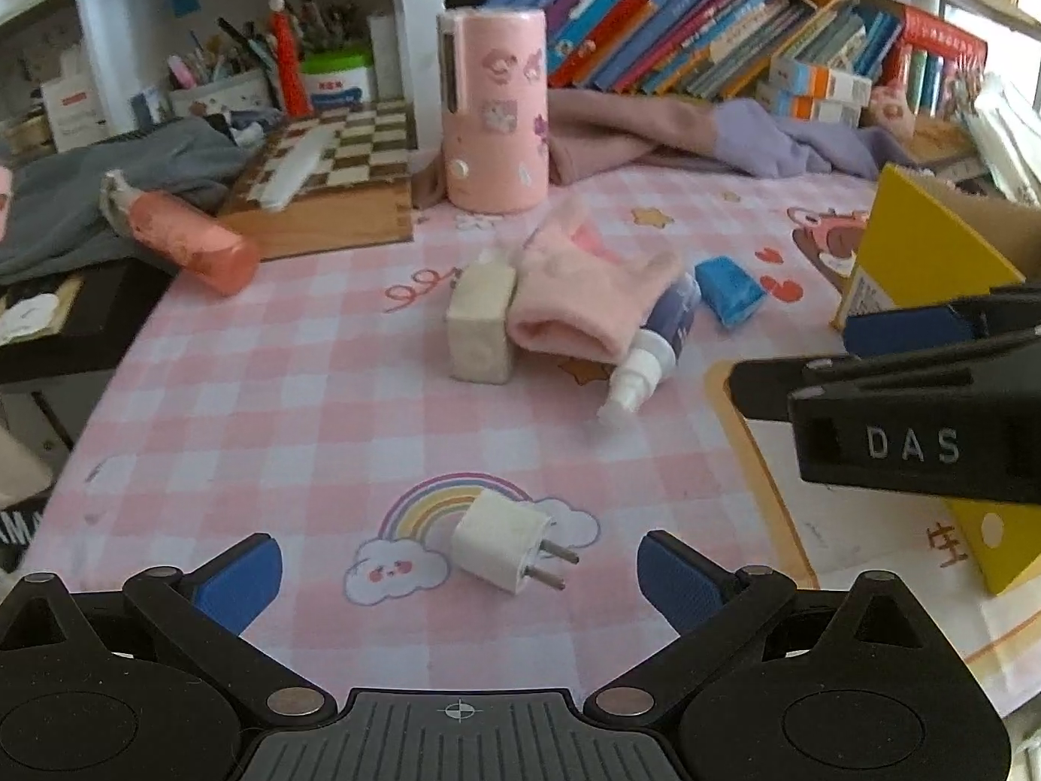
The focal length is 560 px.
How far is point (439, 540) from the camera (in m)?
0.223
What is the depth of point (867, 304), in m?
0.272
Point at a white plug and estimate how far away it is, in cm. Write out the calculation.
Position in the image: (503, 549)
Edge pixels: (496, 586), (535, 504)
Size in pixels = √((535 - 496)² + (586 - 504)²) = 91 px
Physical size ≈ 3.3 cm
Depth = focal length · physical size / size in pixels = 560 · 3.3 / 91 = 20.3 cm
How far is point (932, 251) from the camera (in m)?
0.208
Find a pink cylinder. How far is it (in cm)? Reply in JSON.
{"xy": [494, 109], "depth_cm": 36.7}
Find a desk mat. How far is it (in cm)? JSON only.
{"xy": [310, 410], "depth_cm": 28.1}
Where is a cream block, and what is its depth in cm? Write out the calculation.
Position in the image: (479, 327)
Edge pixels: (445, 313), (506, 316)
Size in pixels = √((506 - 445)² + (316 - 313)²) = 61 px
Physical size ≈ 3.0 cm
Depth = focal length · physical size / size in pixels = 560 · 3.0 / 61 = 27.5 cm
